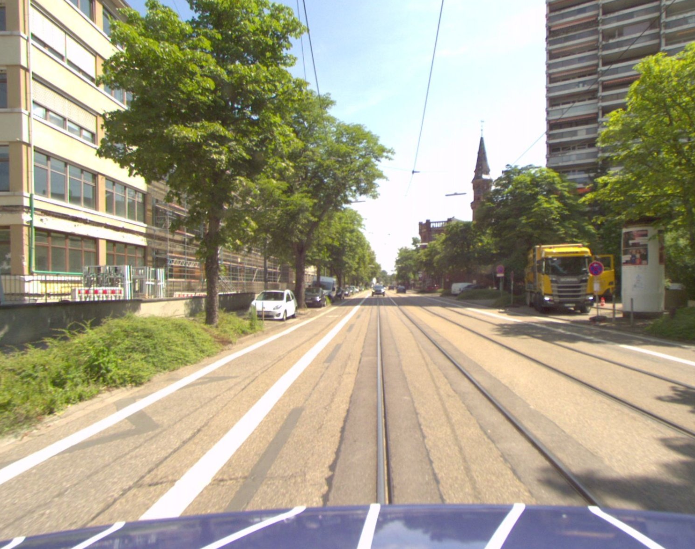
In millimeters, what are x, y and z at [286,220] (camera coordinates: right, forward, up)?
(-2968, 21780, 2692)

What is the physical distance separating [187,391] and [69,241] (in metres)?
23.8

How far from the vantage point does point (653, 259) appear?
54.5ft

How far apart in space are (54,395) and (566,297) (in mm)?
21396

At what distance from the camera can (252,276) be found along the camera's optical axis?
204 ft

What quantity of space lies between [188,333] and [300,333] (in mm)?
5679

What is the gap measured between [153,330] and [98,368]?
253cm

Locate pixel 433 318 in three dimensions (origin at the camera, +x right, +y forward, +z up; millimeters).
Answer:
(4498, 21633, -2267)

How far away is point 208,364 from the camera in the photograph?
9.80 metres

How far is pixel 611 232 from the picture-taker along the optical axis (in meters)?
35.6

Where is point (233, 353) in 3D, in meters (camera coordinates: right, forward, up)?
(-2.93, 11.30, -2.08)

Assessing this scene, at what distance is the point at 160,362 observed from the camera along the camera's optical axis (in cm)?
832

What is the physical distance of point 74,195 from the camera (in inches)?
1268

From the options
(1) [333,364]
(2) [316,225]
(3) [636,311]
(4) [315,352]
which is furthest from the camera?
(2) [316,225]

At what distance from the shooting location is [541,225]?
2927 cm

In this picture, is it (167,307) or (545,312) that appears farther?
(545,312)

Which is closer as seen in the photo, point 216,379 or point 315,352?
point 216,379

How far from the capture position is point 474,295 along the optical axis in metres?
43.2

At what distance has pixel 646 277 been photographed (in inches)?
656

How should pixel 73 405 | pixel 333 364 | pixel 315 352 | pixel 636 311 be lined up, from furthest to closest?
pixel 636 311
pixel 315 352
pixel 333 364
pixel 73 405

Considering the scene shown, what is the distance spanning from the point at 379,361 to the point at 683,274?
19609 millimetres

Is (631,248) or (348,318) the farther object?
(348,318)

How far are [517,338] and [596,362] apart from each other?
4113mm
